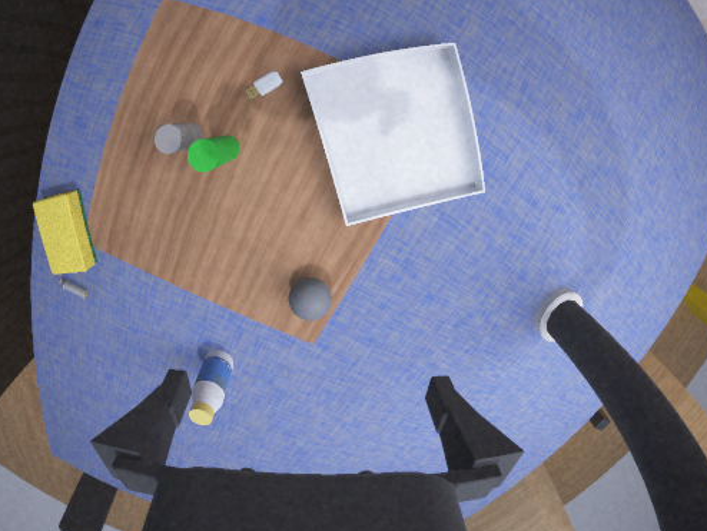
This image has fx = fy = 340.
Tell me the distance from the camera to the battery at pixel 73,288. Report lengths in m.
0.364 metres
What's the camera's distance to the sponge at pixel 65,232? Report lengths in m.
0.313 metres
Say whether the plug at pixel 264,85 is located less than 0.16 metres from the camera that shot this. Yes or no?
no
Give me the depth of the tray at pixel 397,130. Report lengths in m.
0.349 metres
Ranking the surface at 209,89 and the cylinder at pixel 212,152 by distance from the camera, which comes out farther?
the surface at 209,89
What's the distance from my viewpoint to the bottle at pixel 211,387? Report lengths in m.
0.375 metres
So how far away from us is the ball at pixel 309,298 in this picture? Report lengths in m.
0.369 metres
What's the distance to the surface at 620,251 from the camera position? Report lengths in m.
0.451 metres
